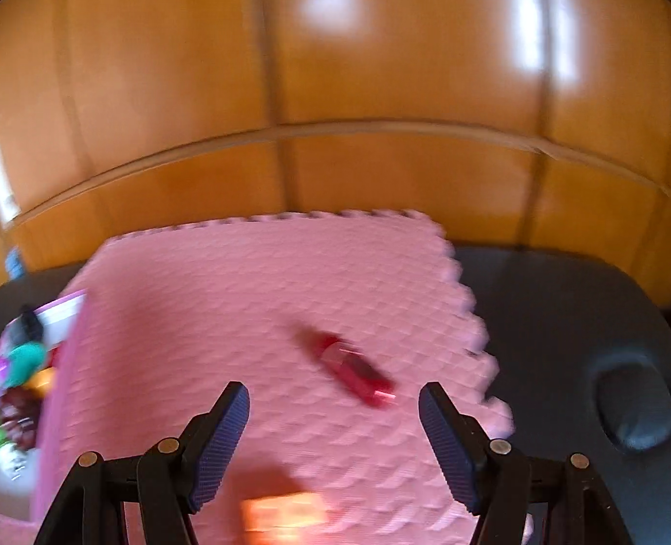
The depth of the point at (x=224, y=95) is 33.9 centimetres.
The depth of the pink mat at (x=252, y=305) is 29.1 centimetres.
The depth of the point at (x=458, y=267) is 34.8 centimetres.
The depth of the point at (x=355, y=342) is 24.8 centimetres.
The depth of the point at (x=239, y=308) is 28.9 centimetres.
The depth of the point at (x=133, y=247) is 41.7 centimetres.
